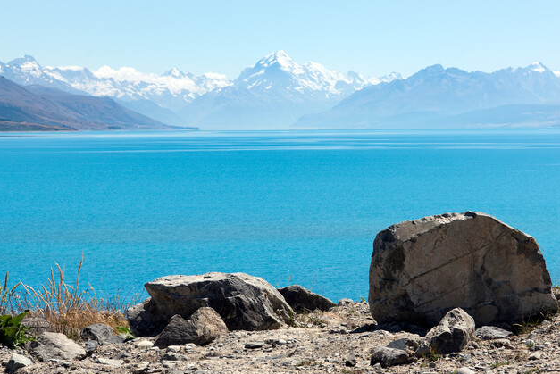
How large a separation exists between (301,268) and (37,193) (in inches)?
1502

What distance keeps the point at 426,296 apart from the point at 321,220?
1300 inches

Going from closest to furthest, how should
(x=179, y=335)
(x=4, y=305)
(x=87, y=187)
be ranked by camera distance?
(x=179, y=335) → (x=4, y=305) → (x=87, y=187)

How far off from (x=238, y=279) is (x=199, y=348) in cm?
160

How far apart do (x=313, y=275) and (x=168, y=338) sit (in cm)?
1830

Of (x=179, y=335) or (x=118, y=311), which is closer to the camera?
(x=179, y=335)

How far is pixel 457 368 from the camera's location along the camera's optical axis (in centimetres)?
691

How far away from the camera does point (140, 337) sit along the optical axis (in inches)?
380

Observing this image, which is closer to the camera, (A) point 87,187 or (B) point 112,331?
(B) point 112,331

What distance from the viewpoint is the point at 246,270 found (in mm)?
28186

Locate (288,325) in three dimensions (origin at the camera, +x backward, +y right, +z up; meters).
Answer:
(-10.26, 0.13, -2.01)

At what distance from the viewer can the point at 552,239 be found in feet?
122

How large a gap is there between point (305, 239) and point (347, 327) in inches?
988

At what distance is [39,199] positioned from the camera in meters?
54.8

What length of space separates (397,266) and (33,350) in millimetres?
4739

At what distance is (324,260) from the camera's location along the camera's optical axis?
98.4ft

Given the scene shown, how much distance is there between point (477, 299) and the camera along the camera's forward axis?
9181mm

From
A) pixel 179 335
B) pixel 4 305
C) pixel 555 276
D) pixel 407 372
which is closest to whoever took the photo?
pixel 407 372

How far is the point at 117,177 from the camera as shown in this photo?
78121mm

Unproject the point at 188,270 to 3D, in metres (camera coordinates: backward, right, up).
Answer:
(-28.06, -3.66, -3.37)

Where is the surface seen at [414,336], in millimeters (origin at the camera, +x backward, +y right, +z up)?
(-8396, 1581, -1764)

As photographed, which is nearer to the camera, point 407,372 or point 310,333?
point 407,372

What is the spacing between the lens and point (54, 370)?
7.44 metres
